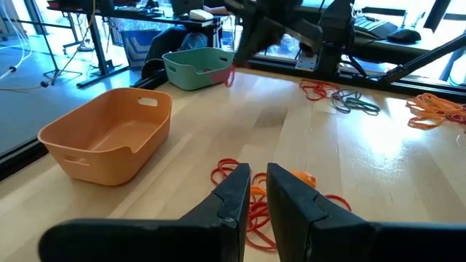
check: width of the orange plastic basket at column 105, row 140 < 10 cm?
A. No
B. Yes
A
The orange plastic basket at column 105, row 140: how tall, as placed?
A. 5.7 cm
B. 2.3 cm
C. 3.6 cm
A
